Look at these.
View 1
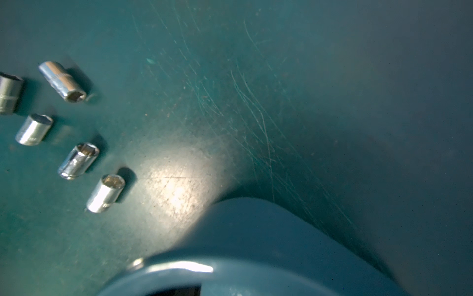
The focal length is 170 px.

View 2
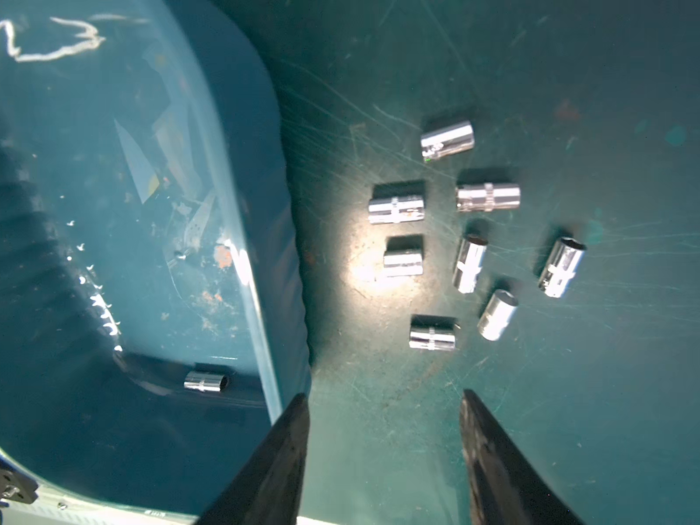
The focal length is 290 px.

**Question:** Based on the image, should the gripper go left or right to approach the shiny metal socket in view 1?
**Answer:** left

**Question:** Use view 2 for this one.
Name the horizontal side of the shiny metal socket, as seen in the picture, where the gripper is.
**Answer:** left

